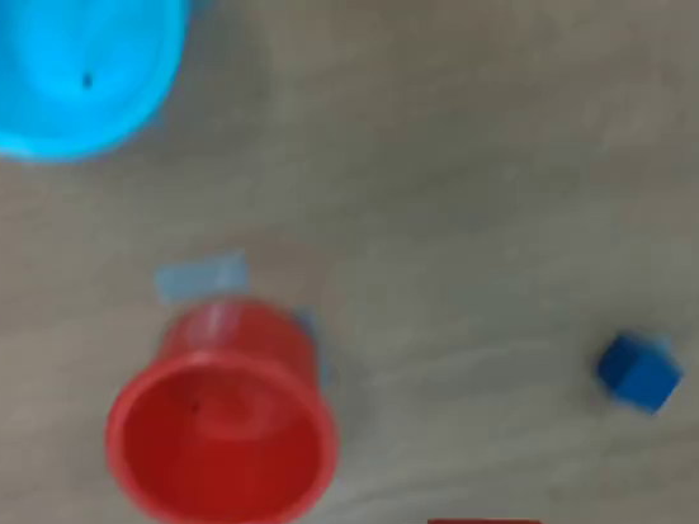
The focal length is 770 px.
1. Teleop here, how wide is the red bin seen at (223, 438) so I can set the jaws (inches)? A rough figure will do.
4
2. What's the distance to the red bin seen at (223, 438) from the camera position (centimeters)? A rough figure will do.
40
